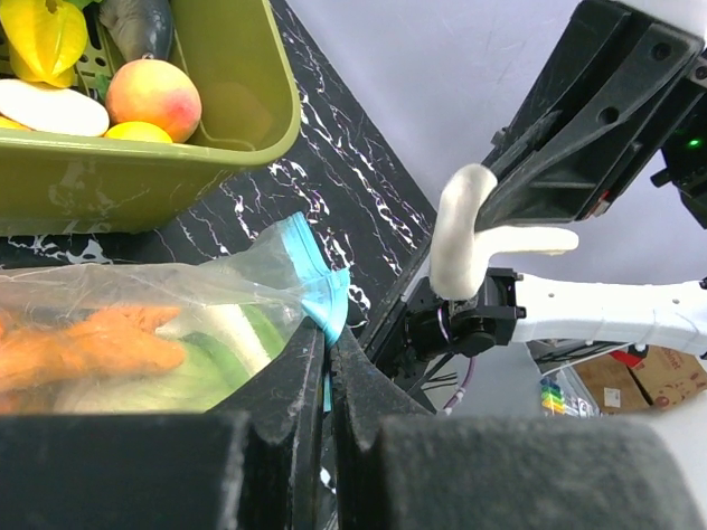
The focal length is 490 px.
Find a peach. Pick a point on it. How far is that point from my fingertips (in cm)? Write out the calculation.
Where the fingertips would meet: pixel (326, 327), depth ≈ 14.9 cm
Peach: pixel (151, 93), depth ≈ 37.2 cm
Forward = object depth - fingertip depth = 37.2 - 14.9 = 22.3 cm
Right of the fingertips ≈ -13.8 cm
Down from the fingertips ≈ -15.2 cm
Distance = sqrt(forward^2 + right^2 + down^2) = sqrt(22.3^2 + (-13.8)^2 + (-15.2)^2) = 30.3 cm
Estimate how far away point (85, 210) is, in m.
0.31
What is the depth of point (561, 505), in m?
0.03
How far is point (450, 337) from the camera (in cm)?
55.4
